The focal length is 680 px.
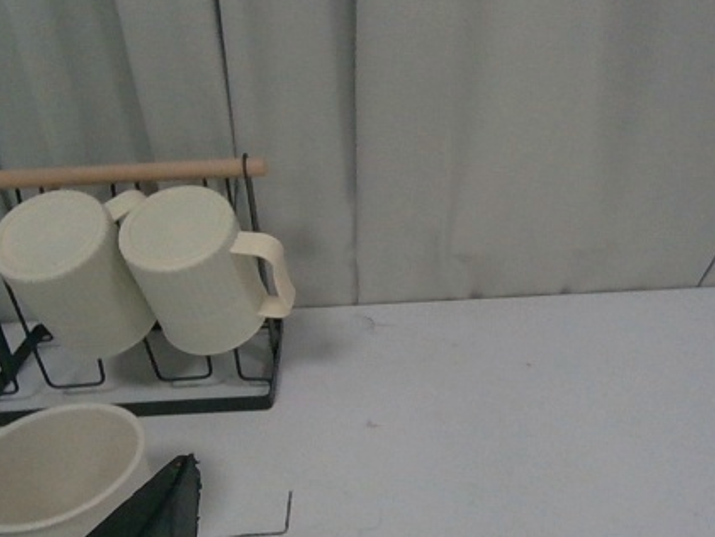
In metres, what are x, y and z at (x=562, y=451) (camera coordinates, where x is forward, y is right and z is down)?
(0.460, 0.144, 0.128)

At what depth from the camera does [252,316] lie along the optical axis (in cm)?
48.1

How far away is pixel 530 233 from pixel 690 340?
0.166 m

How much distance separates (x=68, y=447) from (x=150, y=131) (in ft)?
0.820

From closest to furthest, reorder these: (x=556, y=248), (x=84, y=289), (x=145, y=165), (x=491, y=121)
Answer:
1. (x=84, y=289)
2. (x=145, y=165)
3. (x=491, y=121)
4. (x=556, y=248)

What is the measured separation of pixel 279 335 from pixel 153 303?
160mm

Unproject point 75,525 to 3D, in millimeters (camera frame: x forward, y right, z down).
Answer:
(319, -134, 122)

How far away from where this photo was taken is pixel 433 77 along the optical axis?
51.5cm

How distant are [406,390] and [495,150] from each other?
0.677ft

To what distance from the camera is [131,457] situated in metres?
0.377

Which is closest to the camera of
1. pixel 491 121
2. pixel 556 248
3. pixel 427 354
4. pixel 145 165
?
pixel 145 165

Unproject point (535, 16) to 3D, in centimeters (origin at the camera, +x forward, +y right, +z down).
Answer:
(49.6, 13.0, -18.4)

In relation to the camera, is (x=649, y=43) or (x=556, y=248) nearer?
(x=649, y=43)

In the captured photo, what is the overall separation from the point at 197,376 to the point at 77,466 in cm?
14.5

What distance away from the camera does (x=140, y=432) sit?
14.37 inches

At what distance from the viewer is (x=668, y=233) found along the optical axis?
0.601 meters

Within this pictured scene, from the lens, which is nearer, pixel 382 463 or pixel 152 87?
pixel 382 463

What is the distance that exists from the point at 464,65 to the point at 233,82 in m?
0.172

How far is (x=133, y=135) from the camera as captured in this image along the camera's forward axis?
0.544 metres

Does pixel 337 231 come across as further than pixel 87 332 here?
Yes

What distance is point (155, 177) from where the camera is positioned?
1.617 ft

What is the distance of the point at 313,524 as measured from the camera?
416mm

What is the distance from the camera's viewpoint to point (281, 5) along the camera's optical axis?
0.489 meters
